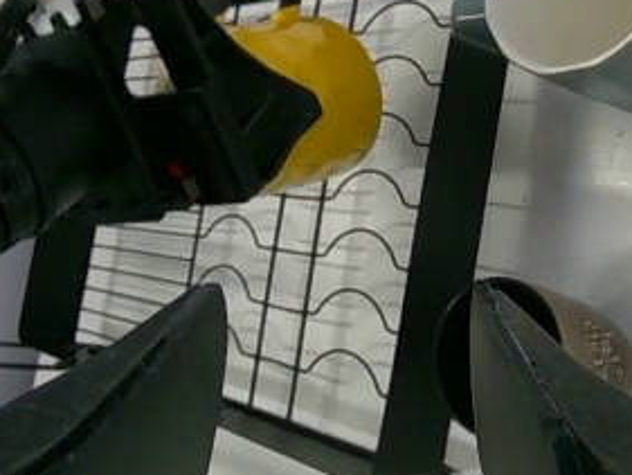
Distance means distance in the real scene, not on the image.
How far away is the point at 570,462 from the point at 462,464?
415 mm

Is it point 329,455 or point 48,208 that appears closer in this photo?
point 48,208

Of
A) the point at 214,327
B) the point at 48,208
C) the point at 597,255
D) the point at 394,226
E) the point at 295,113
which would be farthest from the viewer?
the point at 394,226

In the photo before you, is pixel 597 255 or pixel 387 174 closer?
pixel 597 255

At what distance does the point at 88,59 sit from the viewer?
1.090 feet

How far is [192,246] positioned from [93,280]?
14.0 cm

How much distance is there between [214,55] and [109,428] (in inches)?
10.95

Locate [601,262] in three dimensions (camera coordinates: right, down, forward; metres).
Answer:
(0.142, 0.012, 0.431)

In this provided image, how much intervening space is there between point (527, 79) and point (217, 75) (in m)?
0.210

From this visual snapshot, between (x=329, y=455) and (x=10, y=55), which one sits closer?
(x=10, y=55)

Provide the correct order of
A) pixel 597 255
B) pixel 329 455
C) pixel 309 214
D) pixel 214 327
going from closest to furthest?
pixel 214 327 < pixel 597 255 < pixel 329 455 < pixel 309 214

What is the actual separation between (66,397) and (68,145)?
0.814ft

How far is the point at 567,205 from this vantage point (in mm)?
449

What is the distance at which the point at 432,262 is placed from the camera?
435mm

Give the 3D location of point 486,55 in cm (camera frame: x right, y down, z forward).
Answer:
(8.9, -9.5, 45.1)

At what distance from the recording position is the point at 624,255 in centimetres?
42.2

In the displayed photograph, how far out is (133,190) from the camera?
35.9 centimetres

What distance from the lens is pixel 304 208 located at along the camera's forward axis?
0.579 m

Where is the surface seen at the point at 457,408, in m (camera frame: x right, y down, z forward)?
(0.062, 0.074, 0.382)

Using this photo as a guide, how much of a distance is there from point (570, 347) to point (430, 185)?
116mm

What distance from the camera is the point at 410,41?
545 mm

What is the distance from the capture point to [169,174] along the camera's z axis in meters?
0.359

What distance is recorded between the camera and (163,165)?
1.171ft
